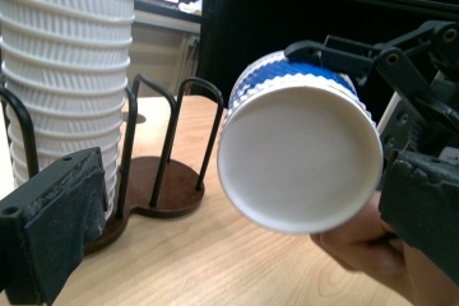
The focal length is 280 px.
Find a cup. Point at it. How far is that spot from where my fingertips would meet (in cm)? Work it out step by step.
Where the fingertips would meet: at (238, 158), depth: about 11.2 cm
Cup: at (301, 157), depth: about 11.1 cm
Forward = object depth - fingertip depth = 11.1 - 11.2 = -0.1 cm
Right of the fingertips: about 2.5 cm
Down from the fingertips: about 0.0 cm
Distance = sqrt(forward^2 + right^2 + down^2) = sqrt((-0.1)^2 + 2.5^2 + 0.0^2) = 2.5 cm
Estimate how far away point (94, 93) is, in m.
0.18
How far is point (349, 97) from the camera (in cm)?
9.9
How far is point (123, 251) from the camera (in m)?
0.24
